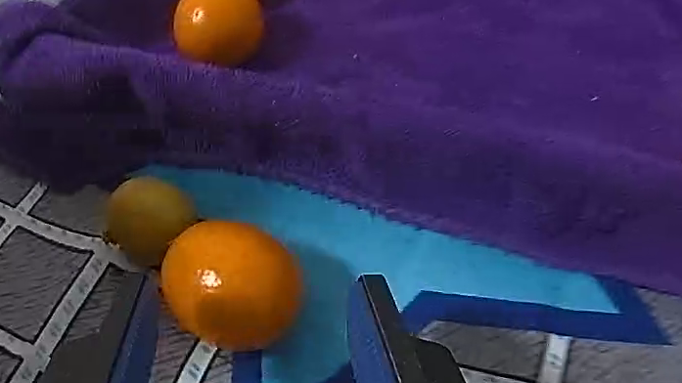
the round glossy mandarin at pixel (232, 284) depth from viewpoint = 13.4 centimetres
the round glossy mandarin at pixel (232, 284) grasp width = 3.5 centimetres
